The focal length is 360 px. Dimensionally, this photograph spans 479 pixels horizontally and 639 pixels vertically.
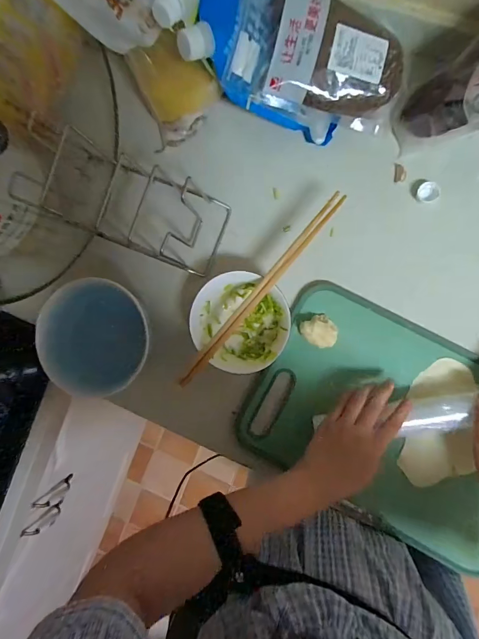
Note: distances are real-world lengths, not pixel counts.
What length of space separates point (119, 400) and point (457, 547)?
0.474 m

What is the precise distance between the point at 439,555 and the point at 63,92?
80.8 centimetres

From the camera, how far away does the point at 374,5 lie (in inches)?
16.62

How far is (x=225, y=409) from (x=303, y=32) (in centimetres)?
46.1

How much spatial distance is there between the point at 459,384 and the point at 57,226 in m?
0.583

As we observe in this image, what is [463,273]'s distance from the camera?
0.461 m

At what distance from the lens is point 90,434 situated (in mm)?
775

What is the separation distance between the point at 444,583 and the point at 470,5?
2.149 ft

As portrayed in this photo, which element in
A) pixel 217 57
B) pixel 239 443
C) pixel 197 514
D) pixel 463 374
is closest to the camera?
pixel 197 514

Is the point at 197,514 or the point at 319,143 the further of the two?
the point at 319,143

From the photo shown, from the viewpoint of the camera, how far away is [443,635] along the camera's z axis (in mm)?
341

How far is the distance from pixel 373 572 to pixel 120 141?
0.599 meters

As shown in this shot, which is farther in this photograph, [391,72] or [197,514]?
[391,72]

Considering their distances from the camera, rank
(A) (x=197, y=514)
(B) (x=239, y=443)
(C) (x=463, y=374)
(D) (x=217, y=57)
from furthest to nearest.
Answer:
(B) (x=239, y=443) > (C) (x=463, y=374) > (D) (x=217, y=57) > (A) (x=197, y=514)

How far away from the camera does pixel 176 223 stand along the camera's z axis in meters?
0.503

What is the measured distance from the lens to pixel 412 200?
45.6cm

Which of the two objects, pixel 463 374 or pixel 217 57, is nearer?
pixel 217 57

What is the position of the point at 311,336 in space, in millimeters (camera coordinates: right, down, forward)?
(91, 22, 449)

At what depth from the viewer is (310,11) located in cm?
39.0

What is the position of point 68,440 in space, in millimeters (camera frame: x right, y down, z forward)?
(-339, 240, 709)

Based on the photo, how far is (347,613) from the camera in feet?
1.025

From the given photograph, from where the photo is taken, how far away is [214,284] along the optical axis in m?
0.456

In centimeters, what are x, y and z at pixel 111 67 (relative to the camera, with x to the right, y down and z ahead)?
(-15.3, -30.2, 42.8)
